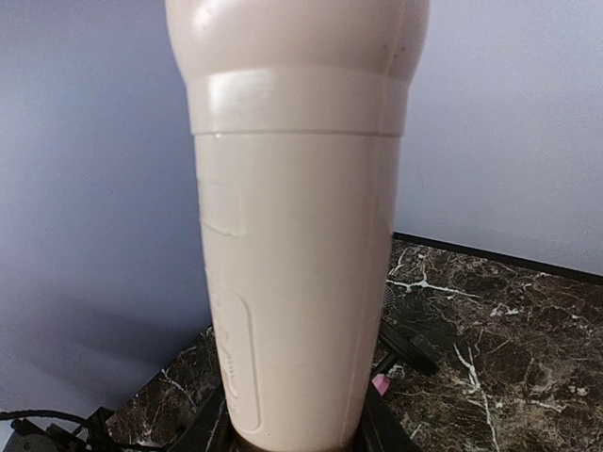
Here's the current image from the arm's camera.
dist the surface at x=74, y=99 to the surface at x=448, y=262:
29 inches
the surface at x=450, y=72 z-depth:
14 inches
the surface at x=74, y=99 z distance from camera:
19 inches
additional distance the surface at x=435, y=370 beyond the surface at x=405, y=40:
11 inches
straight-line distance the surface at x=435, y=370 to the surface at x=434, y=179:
12 inches
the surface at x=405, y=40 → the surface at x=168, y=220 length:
26 inches
